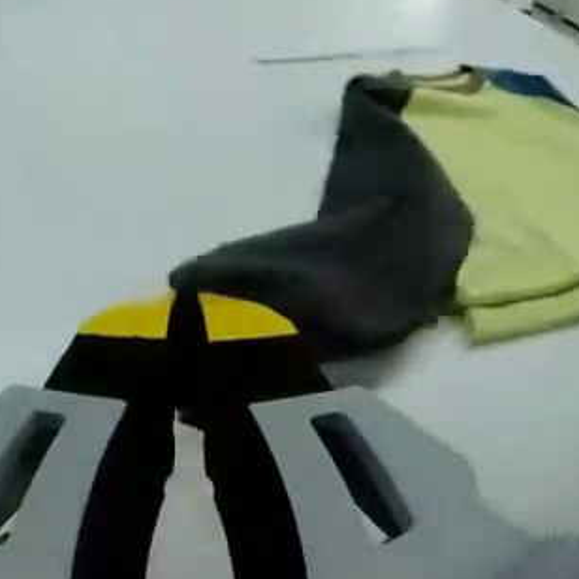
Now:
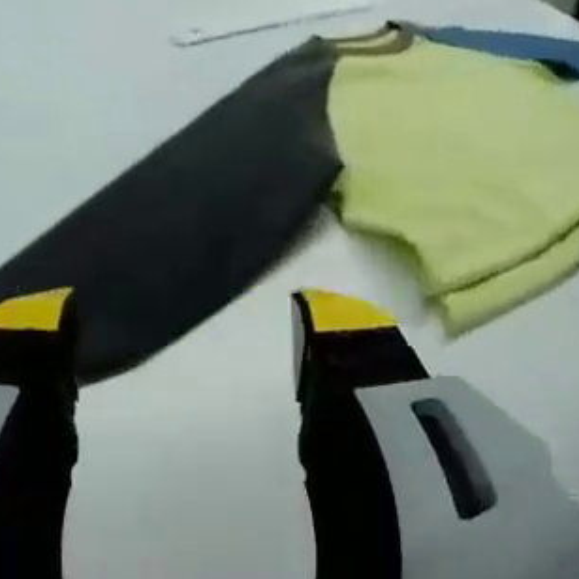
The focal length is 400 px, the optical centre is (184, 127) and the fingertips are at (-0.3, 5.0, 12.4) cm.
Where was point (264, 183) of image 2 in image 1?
[333, 203]
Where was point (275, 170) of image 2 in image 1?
[344, 191]
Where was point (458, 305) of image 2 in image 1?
[482, 319]
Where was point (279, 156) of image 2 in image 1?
[348, 179]
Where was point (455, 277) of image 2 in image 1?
[483, 294]
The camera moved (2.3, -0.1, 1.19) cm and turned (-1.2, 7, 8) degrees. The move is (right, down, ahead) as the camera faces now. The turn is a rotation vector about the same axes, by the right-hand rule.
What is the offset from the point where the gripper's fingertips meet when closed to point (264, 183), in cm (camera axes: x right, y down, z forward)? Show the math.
Same point in image 1: (333, 203)
Lens distortion: too large to triangulate
Depth ≈ 25.1 cm
Right of the camera = (x - centre x) · depth / focal length = (264 - 184) · 25.1 / 400 = 5.0 cm
Down from the camera = (y - centre y) · depth / focal length = (183 - 127) · 25.1 / 400 = 3.5 cm
Offset = (right, down, depth) - fingertips = (5.0, 3.5, 25.1) - (-0.3, 5.0, 12.4) = (5.3, -1.5, 12.7) cm
Would the fingertips close on that exact spot? no
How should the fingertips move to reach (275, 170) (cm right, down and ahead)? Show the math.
Same point in image 1: (344, 191)
Lens distortion: too large to triangulate
Depth ≈ 26.0 cm
Right of the camera ≈ 6.1 cm
Down from the camera ≈ 2.8 cm
Offset = (right, down, depth) - fingertips = (6.1, 2.8, 26.0) - (-0.3, 5.0, 12.4) = (6.4, -2.2, 13.6) cm
Would the fingertips close on that exact spot? no
